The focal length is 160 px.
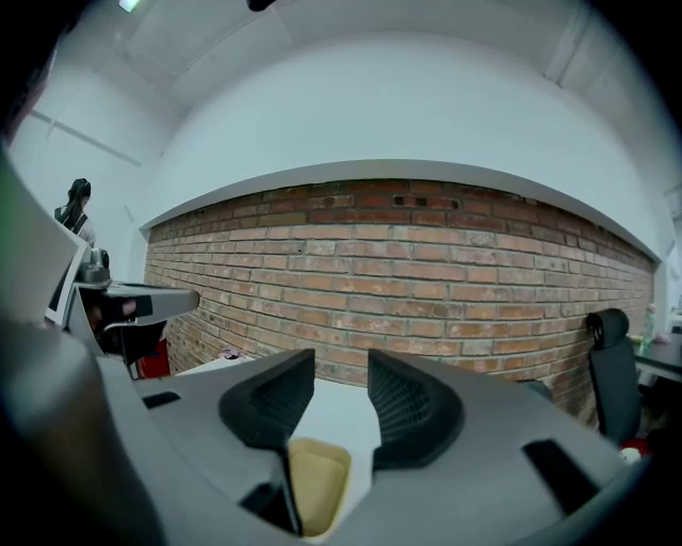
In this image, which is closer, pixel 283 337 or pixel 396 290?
pixel 396 290

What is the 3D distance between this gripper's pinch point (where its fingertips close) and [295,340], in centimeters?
47.7

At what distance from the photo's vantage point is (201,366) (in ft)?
1.29

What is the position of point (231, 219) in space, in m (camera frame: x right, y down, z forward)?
(-0.518, -0.249, 0.659)

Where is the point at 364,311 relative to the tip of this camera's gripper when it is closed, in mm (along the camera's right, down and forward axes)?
(79, 69, 369)

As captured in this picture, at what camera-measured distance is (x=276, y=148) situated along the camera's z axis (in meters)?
0.46

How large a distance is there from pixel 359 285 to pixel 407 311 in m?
0.16

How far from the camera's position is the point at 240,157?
1.656 ft

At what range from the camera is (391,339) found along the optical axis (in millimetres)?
448

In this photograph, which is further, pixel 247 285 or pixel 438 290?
pixel 247 285

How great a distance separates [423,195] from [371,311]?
410 millimetres

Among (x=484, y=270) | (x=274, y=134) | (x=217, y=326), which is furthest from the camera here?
(x=217, y=326)

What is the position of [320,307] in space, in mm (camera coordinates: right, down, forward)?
(-67, 117, 511)

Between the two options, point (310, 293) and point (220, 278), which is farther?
point (220, 278)

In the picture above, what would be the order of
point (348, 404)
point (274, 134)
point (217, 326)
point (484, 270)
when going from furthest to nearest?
point (217, 326) > point (274, 134) > point (484, 270) > point (348, 404)

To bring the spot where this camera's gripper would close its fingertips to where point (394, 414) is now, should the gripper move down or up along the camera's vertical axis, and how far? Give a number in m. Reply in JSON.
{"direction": "down", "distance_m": 0.026}

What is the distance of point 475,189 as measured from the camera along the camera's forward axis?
418 millimetres

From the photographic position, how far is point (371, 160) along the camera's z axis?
0.38 meters

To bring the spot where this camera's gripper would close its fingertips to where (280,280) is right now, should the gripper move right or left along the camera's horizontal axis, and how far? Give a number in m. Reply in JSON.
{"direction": "left", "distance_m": 0.209}

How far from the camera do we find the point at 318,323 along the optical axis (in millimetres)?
507

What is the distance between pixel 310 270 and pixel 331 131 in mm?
458

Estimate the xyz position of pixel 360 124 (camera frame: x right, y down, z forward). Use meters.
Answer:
(0.061, -0.454, 0.392)

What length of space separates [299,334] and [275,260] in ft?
0.92

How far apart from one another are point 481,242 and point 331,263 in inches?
19.14

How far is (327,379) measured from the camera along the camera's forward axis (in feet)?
1.57

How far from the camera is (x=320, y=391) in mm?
410

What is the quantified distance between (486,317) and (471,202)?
14.64 inches
